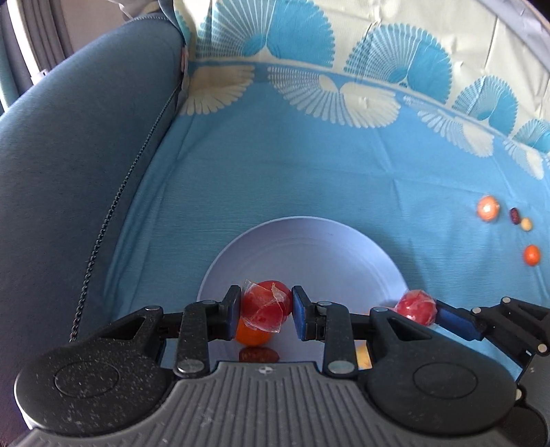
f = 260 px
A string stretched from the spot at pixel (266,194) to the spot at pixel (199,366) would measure 25.5 cm.
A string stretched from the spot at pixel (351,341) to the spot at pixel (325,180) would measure 27.1 cm.
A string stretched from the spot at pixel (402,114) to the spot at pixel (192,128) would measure 39.5 cm.
